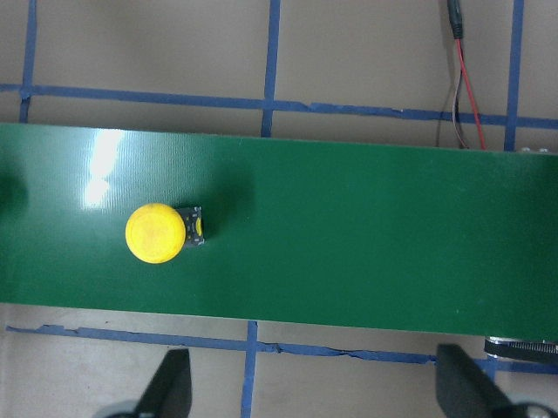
Estimate how much forward motion is left before the fingertips draw even with the yellow button at column 155, row 230. No need to be exact.
The forward offset of the yellow button at column 155, row 230 from the gripper's fingertips along the tool axis is 130 millimeters.
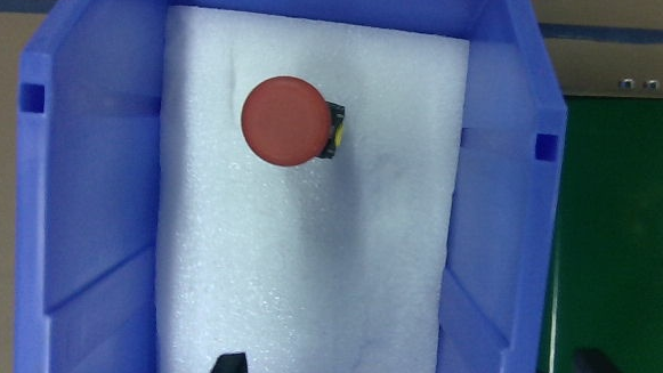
Estimate how much forward motion is left before the fingertips draw even with the red button. No need to be exact.
The forward offset of the red button from the gripper's fingertips along the tool axis is 71 millimeters.
